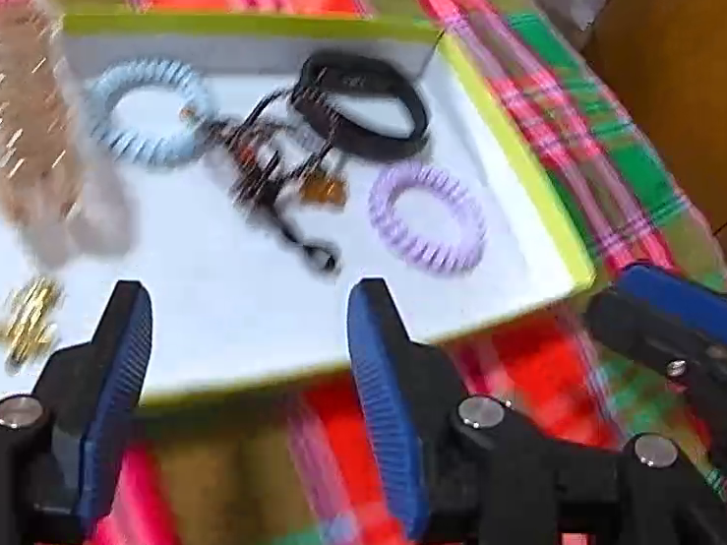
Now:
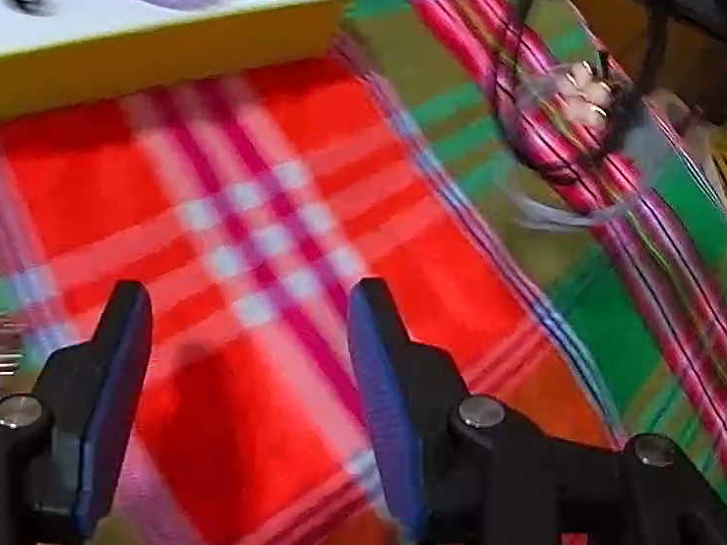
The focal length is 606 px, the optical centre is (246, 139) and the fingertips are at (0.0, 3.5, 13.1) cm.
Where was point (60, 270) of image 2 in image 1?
[362, 514]
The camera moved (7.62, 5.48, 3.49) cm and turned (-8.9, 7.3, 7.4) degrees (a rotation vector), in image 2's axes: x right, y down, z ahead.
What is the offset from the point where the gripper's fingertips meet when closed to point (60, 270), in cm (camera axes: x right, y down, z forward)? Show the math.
In image 1: (362, 514)
Lens distortion: too large to triangulate
Depth by eye: about 14.9 cm
Right of the camera: about -4.8 cm
Down from the camera: about 3.4 cm
From the fingertips = (right, down, depth) - fingertips = (-4.8, 3.4, 14.9) - (0.0, 3.5, 13.1) = (-4.8, -0.1, 1.8) cm
Between the fingers? no
